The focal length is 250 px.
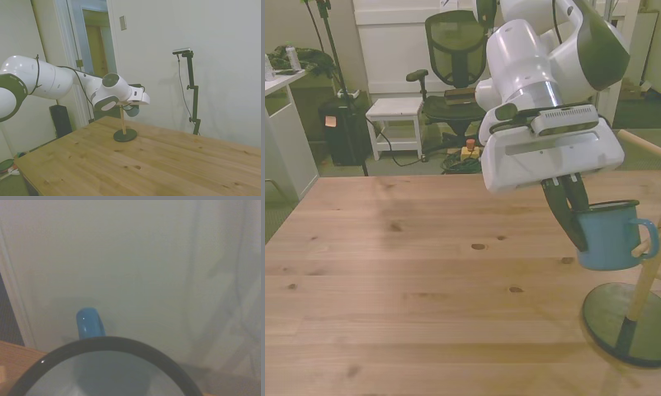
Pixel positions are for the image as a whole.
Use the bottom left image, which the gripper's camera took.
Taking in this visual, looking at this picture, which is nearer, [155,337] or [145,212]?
[145,212]

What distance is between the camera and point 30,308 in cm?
92.4

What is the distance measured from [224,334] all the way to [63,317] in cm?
52.5

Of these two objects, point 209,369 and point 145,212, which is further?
point 209,369

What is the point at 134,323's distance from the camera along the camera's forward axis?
779mm

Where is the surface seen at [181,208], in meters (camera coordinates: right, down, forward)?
(0.112, -0.199, 0.552)

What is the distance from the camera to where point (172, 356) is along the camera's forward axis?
80.6 centimetres

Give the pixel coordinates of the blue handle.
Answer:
[88, 322]

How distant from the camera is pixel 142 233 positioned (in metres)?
0.61

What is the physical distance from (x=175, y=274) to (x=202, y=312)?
132 mm

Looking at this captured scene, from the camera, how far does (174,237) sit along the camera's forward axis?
0.59 metres

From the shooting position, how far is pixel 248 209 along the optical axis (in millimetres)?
508

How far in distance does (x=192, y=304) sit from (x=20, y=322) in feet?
2.25

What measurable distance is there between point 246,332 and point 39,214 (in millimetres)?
635

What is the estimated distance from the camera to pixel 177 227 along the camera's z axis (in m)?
0.57

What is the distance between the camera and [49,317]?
909 millimetres

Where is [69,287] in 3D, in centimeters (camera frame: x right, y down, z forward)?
(-19.0, -3.7, 79.2)
